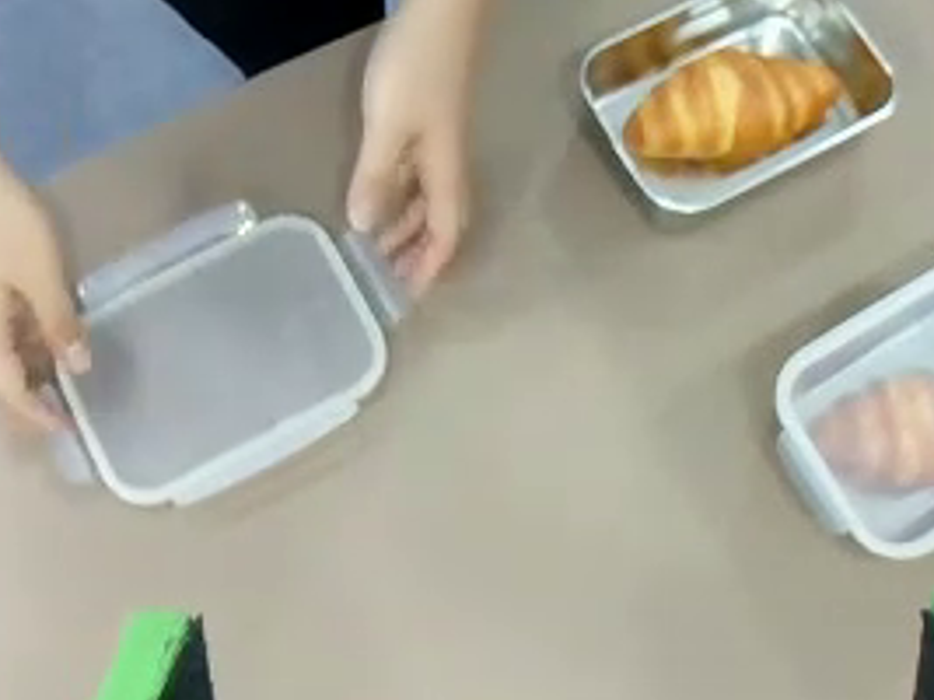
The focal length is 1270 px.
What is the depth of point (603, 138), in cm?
80.9
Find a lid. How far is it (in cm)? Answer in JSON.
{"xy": [236, 341], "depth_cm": 74.6}
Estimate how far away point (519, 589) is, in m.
0.707
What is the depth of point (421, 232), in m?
0.719
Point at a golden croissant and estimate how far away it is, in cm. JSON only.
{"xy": [921, 428], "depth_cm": 71.8}
